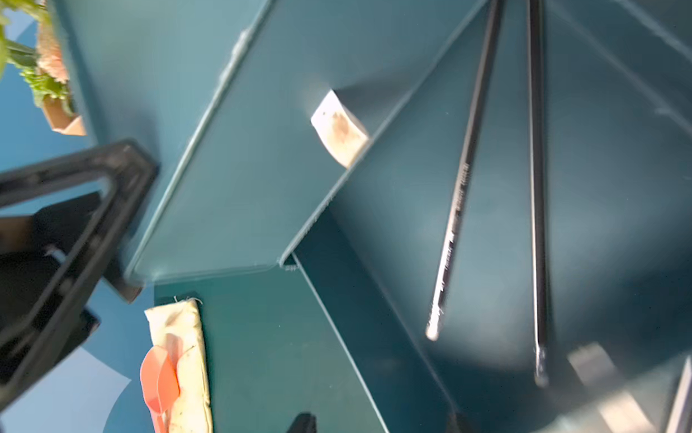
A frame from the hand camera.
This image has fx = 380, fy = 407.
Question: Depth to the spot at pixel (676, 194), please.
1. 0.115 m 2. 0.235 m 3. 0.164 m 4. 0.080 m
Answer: 3

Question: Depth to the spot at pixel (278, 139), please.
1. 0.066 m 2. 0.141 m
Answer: 2

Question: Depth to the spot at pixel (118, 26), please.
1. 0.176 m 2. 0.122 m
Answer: 1

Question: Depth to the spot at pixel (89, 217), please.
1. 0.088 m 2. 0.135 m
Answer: 2

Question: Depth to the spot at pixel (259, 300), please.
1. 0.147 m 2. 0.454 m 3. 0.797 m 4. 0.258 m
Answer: 2

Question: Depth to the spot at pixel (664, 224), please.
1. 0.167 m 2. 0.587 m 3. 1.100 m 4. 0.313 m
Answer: 1

